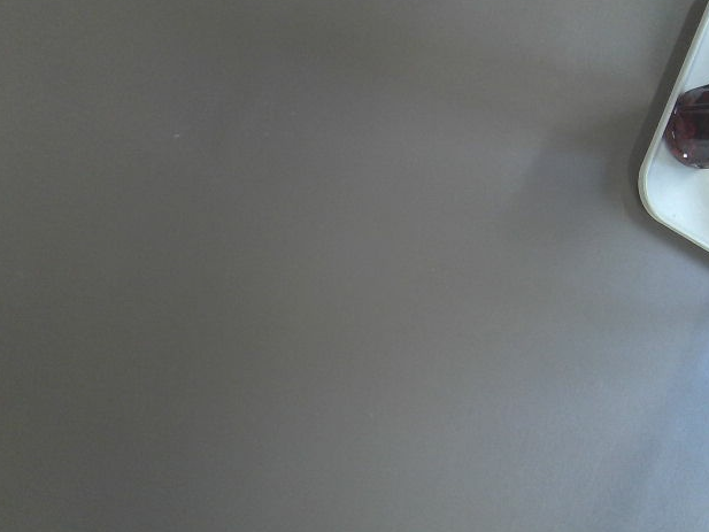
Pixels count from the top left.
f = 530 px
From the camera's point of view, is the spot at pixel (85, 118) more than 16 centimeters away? Yes.
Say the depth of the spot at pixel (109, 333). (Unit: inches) About 12.8 inches.
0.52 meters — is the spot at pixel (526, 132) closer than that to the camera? Yes.
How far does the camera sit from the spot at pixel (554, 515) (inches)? About 16.1 inches.
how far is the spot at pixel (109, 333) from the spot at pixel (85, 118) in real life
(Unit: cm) About 13.0 centimeters.
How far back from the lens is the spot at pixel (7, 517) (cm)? About 31.0 centimeters.
